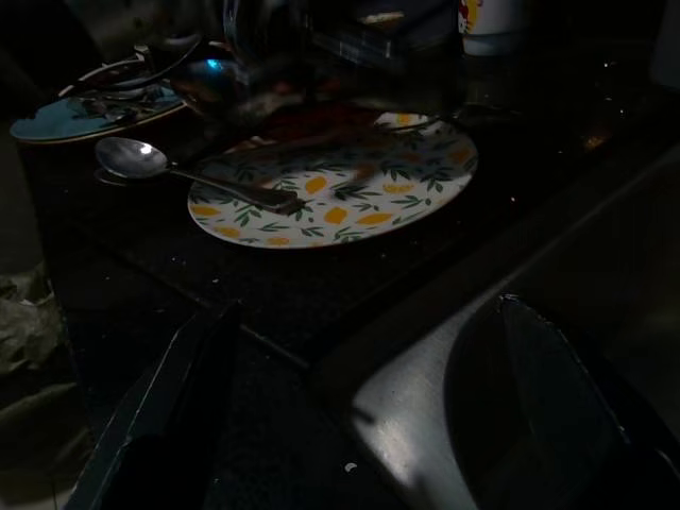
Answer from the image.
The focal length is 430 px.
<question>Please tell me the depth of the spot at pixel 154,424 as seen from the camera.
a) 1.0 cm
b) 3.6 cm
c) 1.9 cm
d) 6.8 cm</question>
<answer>d</answer>
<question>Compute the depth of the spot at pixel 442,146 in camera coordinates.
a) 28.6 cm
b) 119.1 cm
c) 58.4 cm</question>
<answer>a</answer>
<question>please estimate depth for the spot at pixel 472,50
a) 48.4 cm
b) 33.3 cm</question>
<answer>a</answer>
